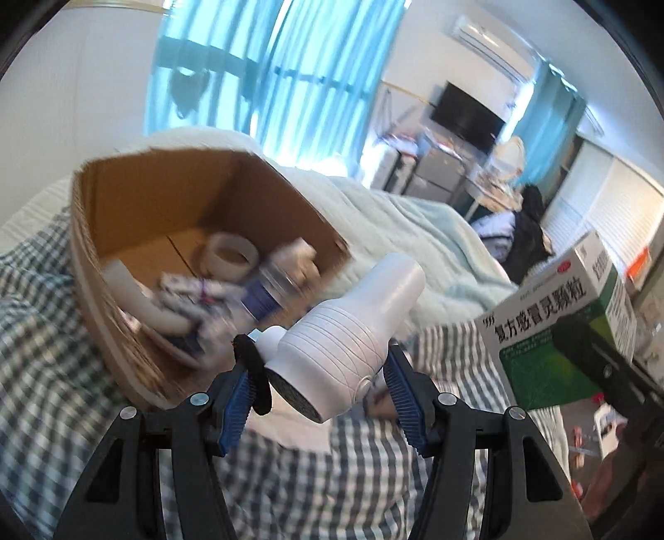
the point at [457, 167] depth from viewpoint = 1736 mm
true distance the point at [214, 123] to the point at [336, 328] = 1598 mm
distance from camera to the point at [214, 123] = 1197 mm
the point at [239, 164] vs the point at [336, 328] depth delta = 236 mm
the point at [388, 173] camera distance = 1804 mm
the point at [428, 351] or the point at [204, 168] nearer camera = the point at [204, 168]
